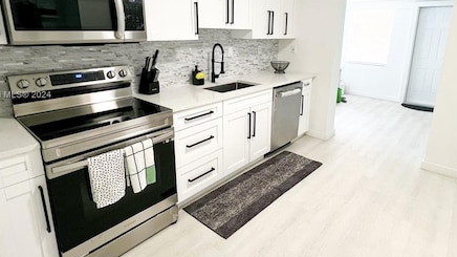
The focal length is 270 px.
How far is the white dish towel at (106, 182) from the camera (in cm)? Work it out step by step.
Edge pixels: (106, 152), (106, 206)
Physical size: about 32.4 cm
Size in pixels = 206 - 152 = 54 px
Distance from the camera = focal length * physical size / size in pixels = 270 * 32.4 / 54 = 162.0 cm
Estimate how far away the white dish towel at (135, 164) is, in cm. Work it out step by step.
Edge pixels: (133, 144), (137, 192)
Physical size: about 31.6 cm
Size in pixels = sqrt((137 - 133)^2 + (192 - 144)^2) = 48 px
Distance from the camera = focal length * physical size / size in pixels = 270 * 31.6 / 48 = 177.8 cm
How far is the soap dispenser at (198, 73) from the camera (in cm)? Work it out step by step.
Edge pixels: (196, 64), (196, 85)
Physical size: about 21.7 cm
Size in pixels = 85 - 64 = 21 px
Distance from the camera = focal length * physical size / size in pixels = 270 * 21.7 / 21 = 279.0 cm
